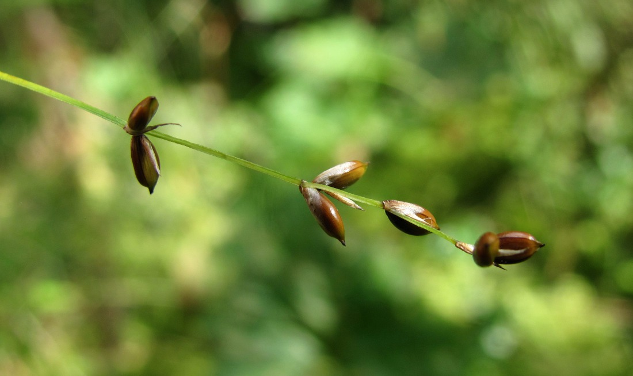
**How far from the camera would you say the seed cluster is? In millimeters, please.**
39

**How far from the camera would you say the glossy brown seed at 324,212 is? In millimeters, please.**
39

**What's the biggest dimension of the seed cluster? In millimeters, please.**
22

